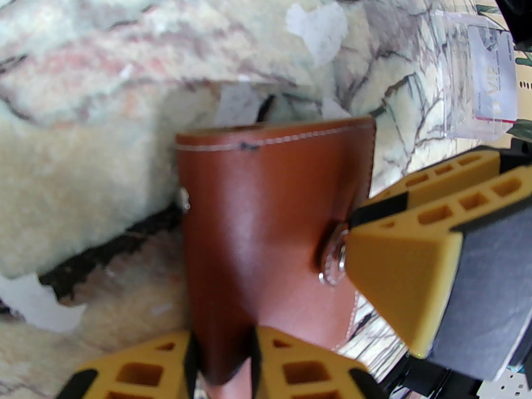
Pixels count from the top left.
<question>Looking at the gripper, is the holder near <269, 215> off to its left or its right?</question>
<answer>right</answer>
